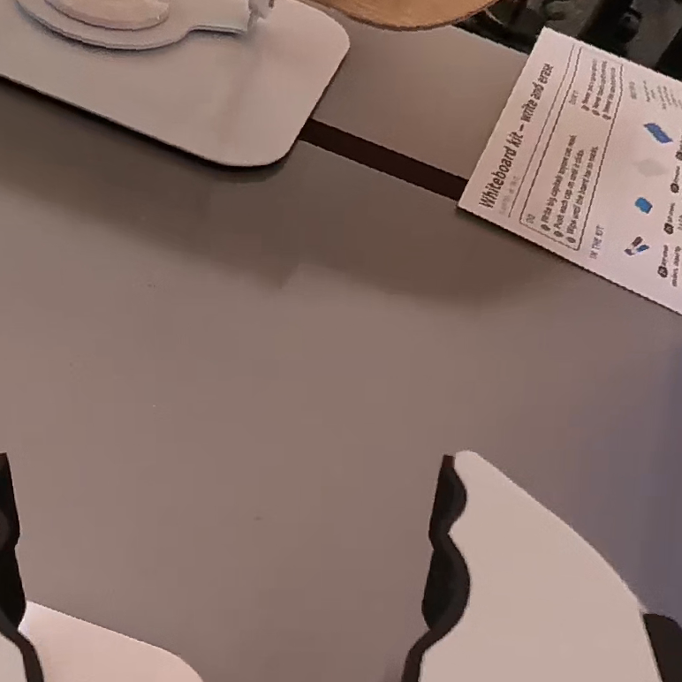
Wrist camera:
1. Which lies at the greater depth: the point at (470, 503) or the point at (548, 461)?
The point at (548, 461).
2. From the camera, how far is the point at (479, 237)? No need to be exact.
34 cm.
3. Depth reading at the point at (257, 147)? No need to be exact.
33 cm.
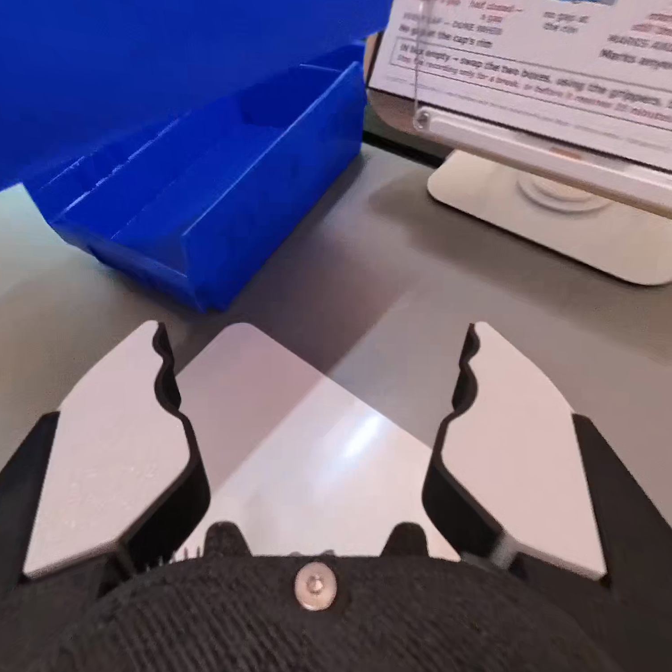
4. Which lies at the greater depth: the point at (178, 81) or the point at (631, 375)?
The point at (631, 375).
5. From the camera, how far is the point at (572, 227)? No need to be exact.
34 cm.
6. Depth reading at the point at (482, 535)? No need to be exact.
7 cm.
